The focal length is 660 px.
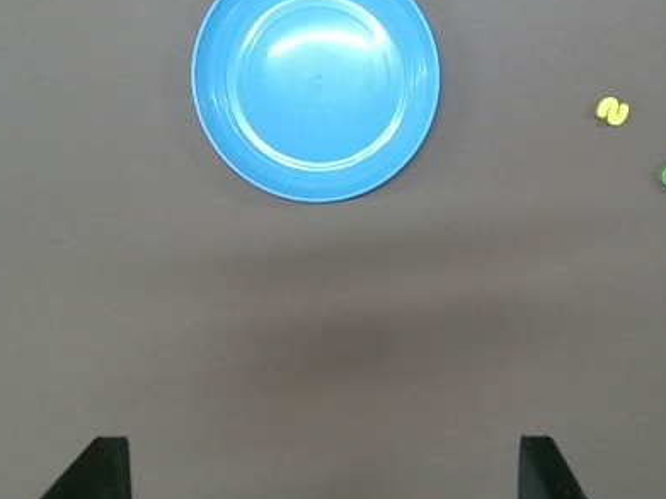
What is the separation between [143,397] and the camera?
61.7 centimetres

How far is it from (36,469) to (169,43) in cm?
41.1

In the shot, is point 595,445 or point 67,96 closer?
point 67,96

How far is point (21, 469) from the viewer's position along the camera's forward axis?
64.2cm

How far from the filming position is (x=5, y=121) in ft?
1.86

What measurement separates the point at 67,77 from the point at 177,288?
20.2 centimetres

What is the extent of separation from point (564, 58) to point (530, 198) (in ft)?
0.39

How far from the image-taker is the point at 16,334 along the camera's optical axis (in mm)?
611

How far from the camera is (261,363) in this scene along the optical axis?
60.2 cm

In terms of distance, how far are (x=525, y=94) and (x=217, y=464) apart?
0.43 m

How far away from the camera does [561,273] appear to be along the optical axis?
1.854 ft

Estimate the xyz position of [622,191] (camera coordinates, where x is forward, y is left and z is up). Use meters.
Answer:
(0.546, -0.246, 0.049)

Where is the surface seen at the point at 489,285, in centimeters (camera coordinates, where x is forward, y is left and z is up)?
(57.2, -13.7, -3.1)

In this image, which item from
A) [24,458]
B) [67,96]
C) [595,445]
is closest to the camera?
[67,96]

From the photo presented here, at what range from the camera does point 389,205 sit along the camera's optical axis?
0.56 meters

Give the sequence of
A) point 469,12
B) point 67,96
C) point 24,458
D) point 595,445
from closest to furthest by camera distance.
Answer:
point 469,12, point 67,96, point 595,445, point 24,458

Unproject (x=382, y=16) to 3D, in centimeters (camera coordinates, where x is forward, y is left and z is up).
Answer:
(51.8, -4.0, 18.8)

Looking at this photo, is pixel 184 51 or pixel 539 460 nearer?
pixel 539 460

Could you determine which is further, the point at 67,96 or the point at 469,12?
the point at 67,96

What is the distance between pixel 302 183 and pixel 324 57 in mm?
105

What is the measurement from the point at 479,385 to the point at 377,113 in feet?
0.85

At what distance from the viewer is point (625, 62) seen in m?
0.52

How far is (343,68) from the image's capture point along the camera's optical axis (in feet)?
1.75
